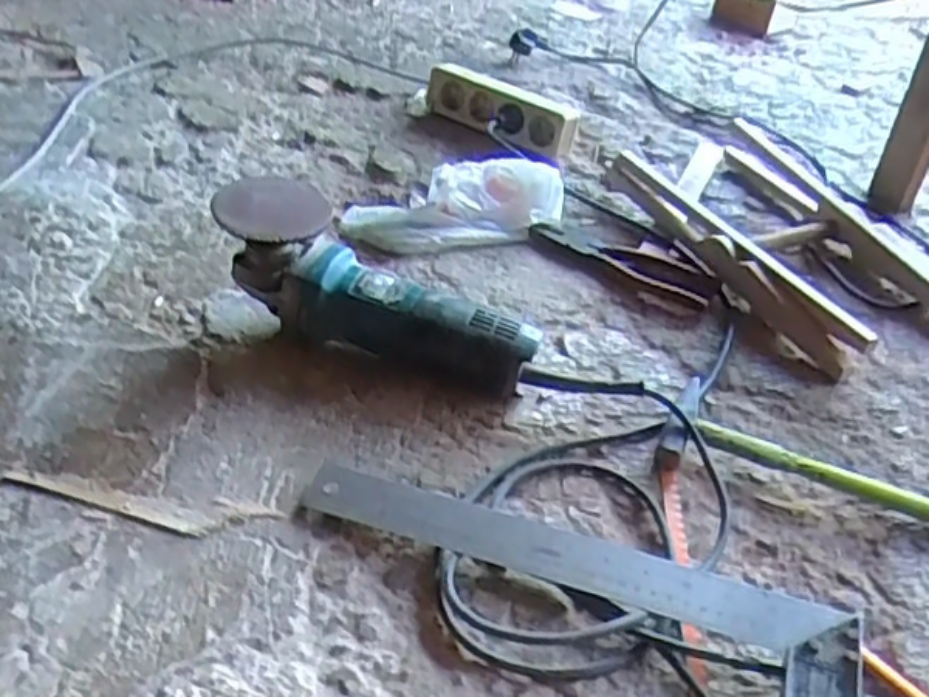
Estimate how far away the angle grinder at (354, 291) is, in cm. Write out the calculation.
Edge pixels: (212, 201), (514, 393)
True size: about 28.5 cm
Apparent size = sqrt((514 - 212)^2 + (393 - 201)^2) = 358 px
Focal length: about 900 px
Distance = focal length * true size / apparent size = 900 * 28.5 / 358 = 71.6 cm
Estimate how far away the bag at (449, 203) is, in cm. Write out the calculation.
Edge pixels: (337, 223), (563, 193)
True size: about 23.1 cm
Apparent size = sqrt((563 - 337)^2 + (223 - 193)^2) = 228 px
Distance = focal length * true size / apparent size = 900 * 23.1 / 228 = 91.2 cm
